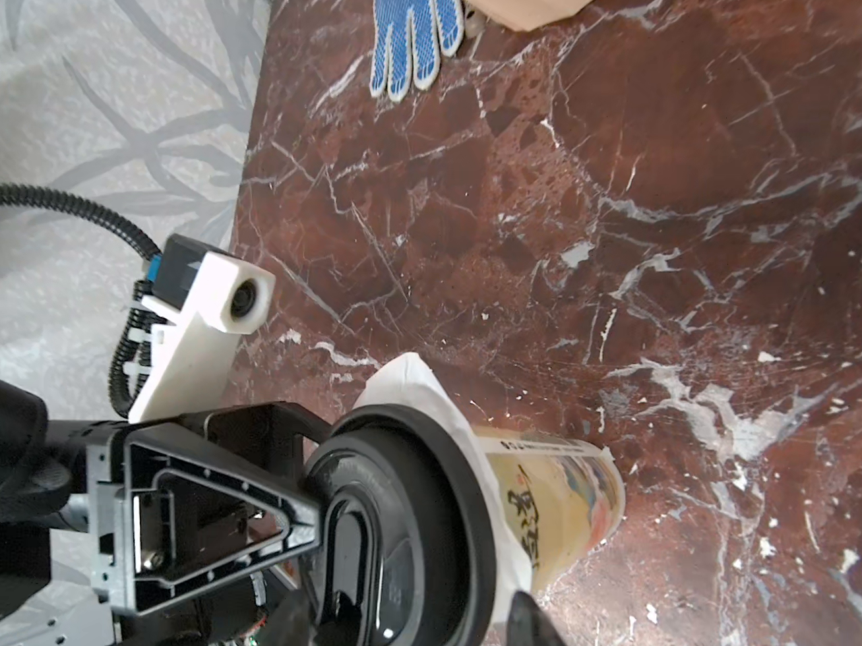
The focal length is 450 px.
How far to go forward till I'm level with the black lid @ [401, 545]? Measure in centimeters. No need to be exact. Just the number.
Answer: 3
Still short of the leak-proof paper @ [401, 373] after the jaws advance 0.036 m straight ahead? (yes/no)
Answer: yes
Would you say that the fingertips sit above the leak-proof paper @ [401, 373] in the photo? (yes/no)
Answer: no
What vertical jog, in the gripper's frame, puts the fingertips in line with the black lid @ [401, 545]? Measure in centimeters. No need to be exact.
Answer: 2 down
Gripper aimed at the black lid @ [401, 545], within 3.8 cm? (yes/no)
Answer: yes
